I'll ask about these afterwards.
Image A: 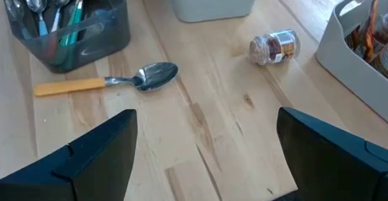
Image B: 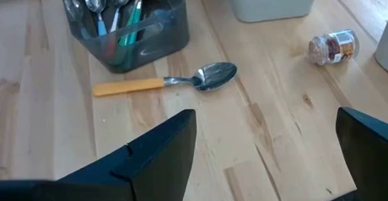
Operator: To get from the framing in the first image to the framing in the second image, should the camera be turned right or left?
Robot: left
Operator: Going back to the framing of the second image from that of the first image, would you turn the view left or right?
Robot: left
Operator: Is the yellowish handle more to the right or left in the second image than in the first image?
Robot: right
